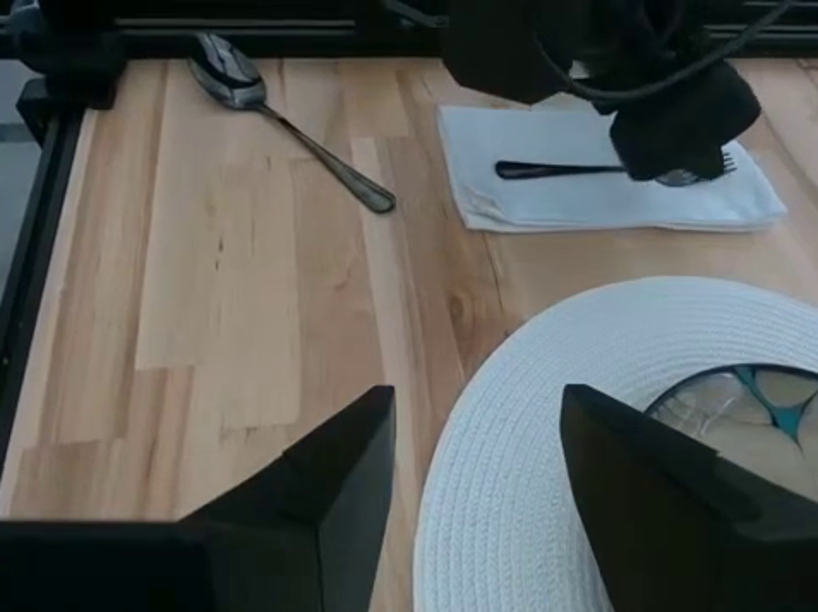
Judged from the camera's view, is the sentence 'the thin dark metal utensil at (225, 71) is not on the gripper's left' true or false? false
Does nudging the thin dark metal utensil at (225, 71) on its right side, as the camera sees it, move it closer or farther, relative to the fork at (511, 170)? farther
